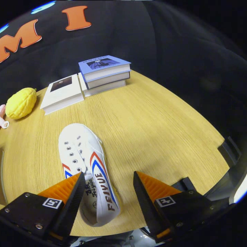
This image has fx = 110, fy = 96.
nearer item, the white book seen at column 62, row 93 vs the wooden table seen at column 160, row 131 = The wooden table.
the white sneaker seen at column 86, row 164 depth from viewpoint = 0.165 metres.
deeper object, the point at column 144, row 137 vs the point at column 89, row 75 = The point at column 89, row 75.
the point at column 147, row 172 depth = 0.176 metres.
foreground pick, the point at column 40, row 197 vs the point at column 64, row 182 = The point at column 40, row 197.
